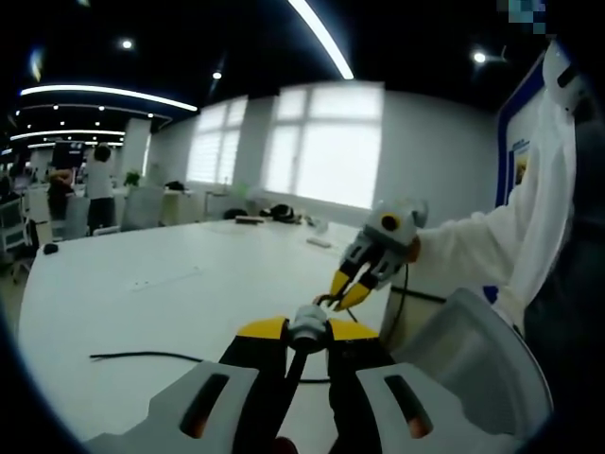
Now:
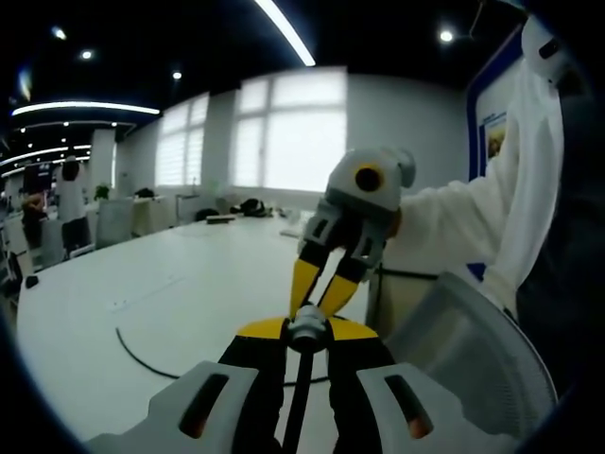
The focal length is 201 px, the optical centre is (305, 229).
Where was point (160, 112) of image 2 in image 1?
[197, 109]
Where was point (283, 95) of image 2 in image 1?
[320, 106]
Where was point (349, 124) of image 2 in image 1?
[383, 140]
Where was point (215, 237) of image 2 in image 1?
[241, 237]
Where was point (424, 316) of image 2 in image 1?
[437, 328]
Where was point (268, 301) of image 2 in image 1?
[289, 302]
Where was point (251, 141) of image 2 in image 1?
[286, 148]
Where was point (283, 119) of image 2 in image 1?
[319, 130]
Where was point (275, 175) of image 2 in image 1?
[306, 184]
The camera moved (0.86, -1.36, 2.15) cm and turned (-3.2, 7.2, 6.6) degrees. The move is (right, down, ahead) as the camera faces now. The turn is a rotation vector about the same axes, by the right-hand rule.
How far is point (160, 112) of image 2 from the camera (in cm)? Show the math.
Match in image 1: (197, 109)
Lens distortion: too large to triangulate
Depth by eye ≈ 286.4 cm
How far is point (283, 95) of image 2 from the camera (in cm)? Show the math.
Match in image 1: (320, 106)
Lens distortion: too large to triangulate
Depth by eye ≈ 227.9 cm
